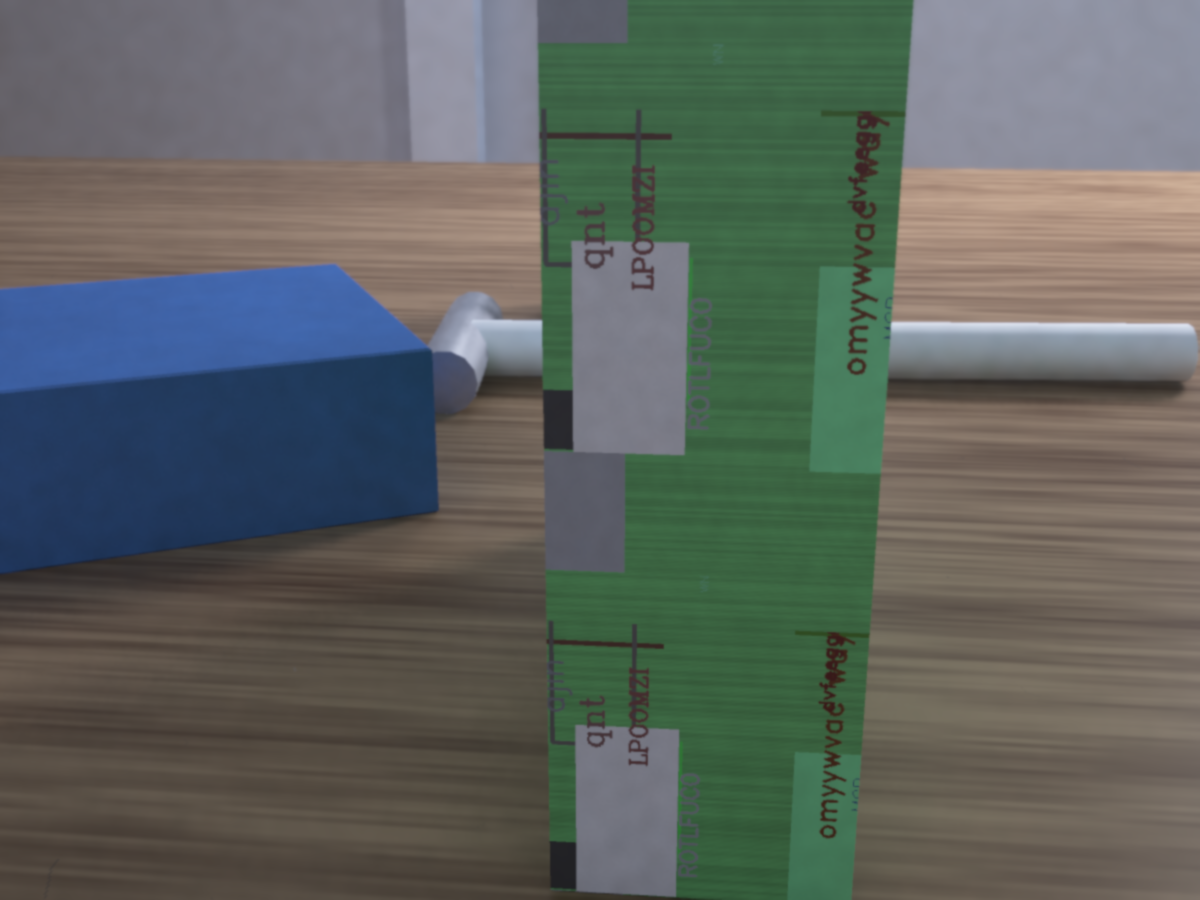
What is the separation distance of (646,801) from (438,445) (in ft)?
0.931

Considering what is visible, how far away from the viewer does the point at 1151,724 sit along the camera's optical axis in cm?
33.1

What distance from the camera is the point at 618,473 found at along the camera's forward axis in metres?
0.241

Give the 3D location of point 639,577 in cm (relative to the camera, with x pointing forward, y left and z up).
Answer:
(24.7, -0.7, -2.3)

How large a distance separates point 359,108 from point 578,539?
120.97 inches

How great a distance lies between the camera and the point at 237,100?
321.2 cm

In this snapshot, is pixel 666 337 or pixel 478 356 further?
pixel 478 356

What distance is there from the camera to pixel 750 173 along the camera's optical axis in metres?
0.222

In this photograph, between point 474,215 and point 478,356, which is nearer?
point 478,356

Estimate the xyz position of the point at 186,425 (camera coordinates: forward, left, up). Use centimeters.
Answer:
(42.2, 12.6, 0.7)

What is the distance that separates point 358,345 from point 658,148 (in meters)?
0.242

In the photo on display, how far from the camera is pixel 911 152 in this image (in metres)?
2.960

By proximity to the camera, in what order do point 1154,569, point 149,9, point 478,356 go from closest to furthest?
point 1154,569
point 478,356
point 149,9

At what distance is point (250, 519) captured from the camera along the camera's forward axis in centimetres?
43.8

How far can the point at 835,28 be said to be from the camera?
0.214 m

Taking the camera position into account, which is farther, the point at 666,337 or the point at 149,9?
the point at 149,9

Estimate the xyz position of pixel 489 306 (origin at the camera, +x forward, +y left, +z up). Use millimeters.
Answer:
(646, 52, 67)

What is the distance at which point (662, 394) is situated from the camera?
235 millimetres

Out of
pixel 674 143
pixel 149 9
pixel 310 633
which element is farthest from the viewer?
pixel 149 9

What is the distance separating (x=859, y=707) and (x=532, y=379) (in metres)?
0.379

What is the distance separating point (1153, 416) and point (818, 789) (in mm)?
364

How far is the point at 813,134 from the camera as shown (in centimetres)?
21.9

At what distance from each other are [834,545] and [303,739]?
0.148 meters
